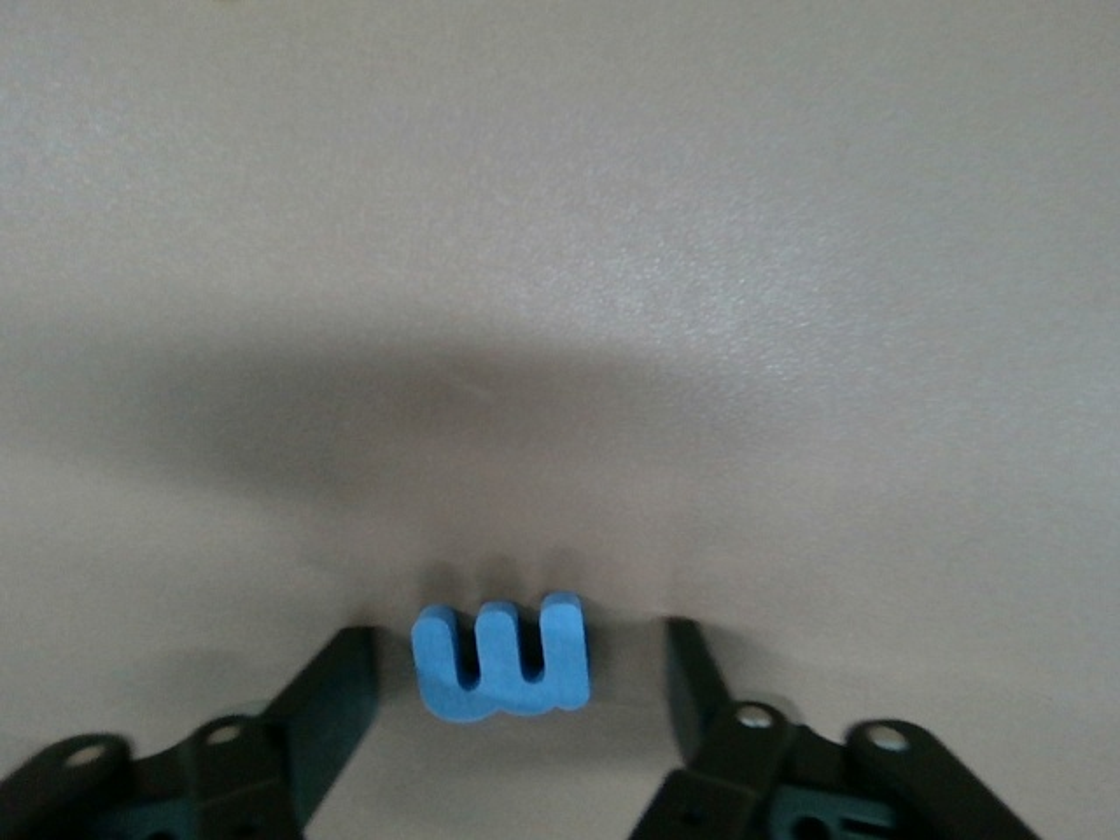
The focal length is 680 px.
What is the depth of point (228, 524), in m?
0.142
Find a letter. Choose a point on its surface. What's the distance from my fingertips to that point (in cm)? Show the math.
Where the fingertips would meet: pixel (519, 669), depth ≈ 16.4 cm
Letter: pixel (504, 662), depth ≈ 13.9 cm
Ahead = object depth - fingertip depth = 13.9 - 16.4 = -2.5 cm
Right of the fingertips ≈ -0.1 cm
Down from the fingertips ≈ -1.1 cm
Distance = √(ahead² + right² + down²) = √((-2.5)² + (-0.1)² + (-1.1)²) = 2.7 cm
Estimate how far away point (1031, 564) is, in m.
0.147
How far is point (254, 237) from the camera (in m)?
0.138
